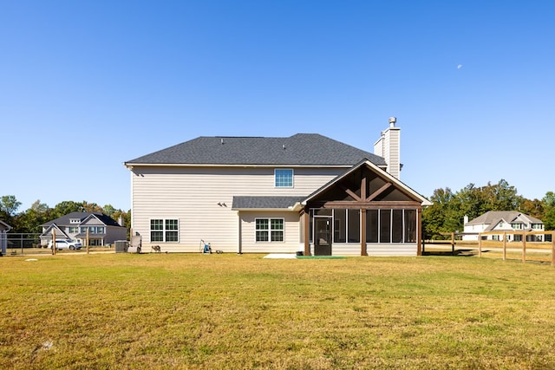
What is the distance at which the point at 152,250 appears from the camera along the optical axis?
2430 centimetres

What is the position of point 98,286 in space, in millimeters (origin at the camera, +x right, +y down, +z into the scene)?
(-4801, 2720, 10023)

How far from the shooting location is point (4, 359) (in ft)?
15.1

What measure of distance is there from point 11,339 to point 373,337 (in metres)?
5.23

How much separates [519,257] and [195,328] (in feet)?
69.4

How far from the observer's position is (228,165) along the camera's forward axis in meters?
24.7

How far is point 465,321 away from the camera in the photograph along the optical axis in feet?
21.2

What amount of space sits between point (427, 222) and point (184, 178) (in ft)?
142

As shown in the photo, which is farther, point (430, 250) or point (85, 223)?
point (85, 223)

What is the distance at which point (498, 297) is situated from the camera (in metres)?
8.58

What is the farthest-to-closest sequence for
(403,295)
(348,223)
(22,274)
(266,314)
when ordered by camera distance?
(348,223), (22,274), (403,295), (266,314)

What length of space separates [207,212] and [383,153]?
12667mm

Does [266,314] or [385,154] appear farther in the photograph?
[385,154]

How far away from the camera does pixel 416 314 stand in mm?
6824

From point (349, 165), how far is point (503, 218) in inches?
2386

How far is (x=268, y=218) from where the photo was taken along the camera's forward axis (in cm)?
2434

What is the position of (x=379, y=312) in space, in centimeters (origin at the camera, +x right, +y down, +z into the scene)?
(190, 238, 698)

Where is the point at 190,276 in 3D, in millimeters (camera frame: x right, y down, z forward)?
(-2755, 2906, 11820)

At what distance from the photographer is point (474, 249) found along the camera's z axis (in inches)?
1305

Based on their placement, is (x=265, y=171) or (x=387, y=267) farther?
(x=265, y=171)

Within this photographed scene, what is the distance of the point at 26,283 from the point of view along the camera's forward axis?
10.5 m

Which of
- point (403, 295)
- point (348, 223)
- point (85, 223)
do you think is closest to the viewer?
point (403, 295)

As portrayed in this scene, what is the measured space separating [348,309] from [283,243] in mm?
17386
